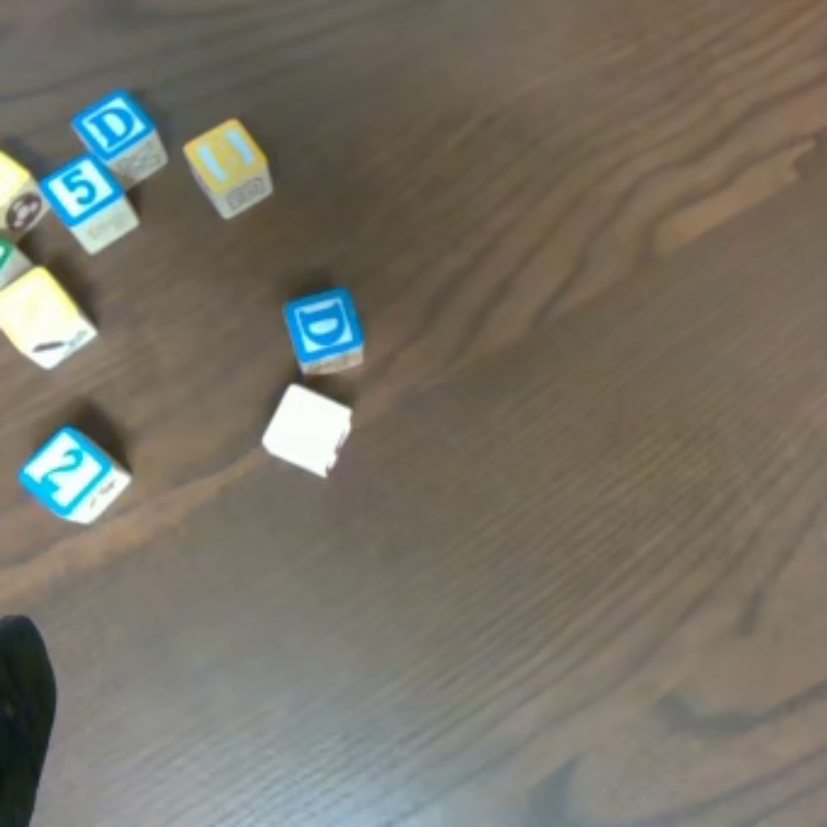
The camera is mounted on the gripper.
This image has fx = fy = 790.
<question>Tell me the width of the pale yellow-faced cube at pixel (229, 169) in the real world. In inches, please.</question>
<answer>Somewhere near 1.3 in.</answer>
